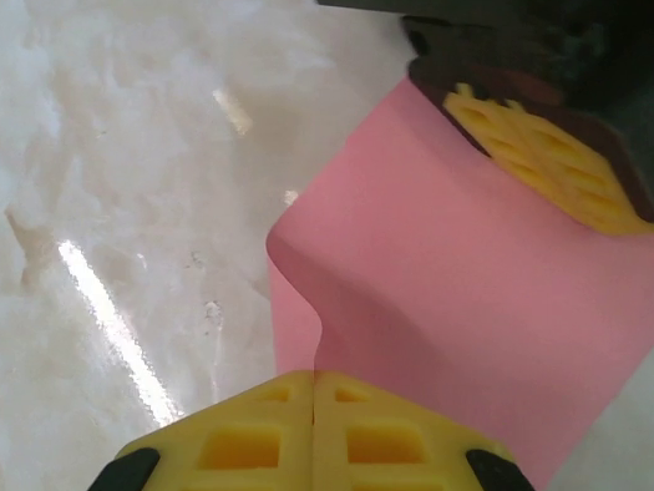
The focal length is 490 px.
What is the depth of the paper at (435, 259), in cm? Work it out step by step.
Actual span ~ 10.0 cm
Opposite edges: (299, 199), (646, 354)
Apparent span = sqrt((646 - 299)**2 + (354 - 199)**2) = 380 px
Depth = focal length * actual span / apparent span = 490 * 10.0 / 380 = 12.9 cm
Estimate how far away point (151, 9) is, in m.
0.159
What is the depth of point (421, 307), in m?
0.132
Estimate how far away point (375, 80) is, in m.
0.148
